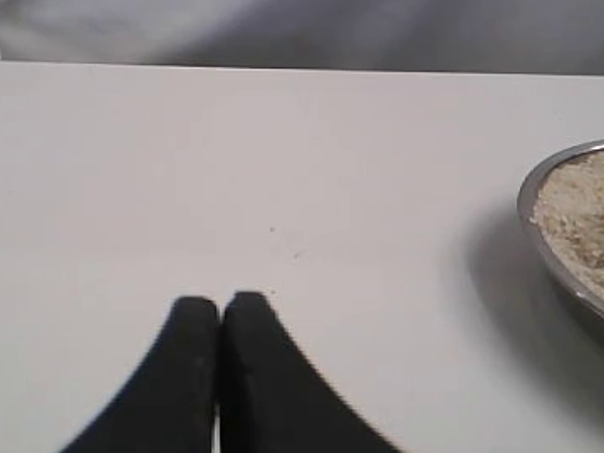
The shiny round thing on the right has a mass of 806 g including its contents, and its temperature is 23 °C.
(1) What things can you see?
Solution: I can see a metal dish of pale, grainy material on a white surface, and my own black gripper fingers.
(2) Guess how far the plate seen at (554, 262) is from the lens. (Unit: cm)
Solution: Roughly 39.1 centimeters.
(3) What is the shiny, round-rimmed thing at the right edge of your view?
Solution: It is a metal dish or bowl filled with pale, grainy material.
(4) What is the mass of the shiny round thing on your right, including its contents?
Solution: Its mass is 806 g including its contents.
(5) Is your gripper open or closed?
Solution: Closed, or very nearly so.
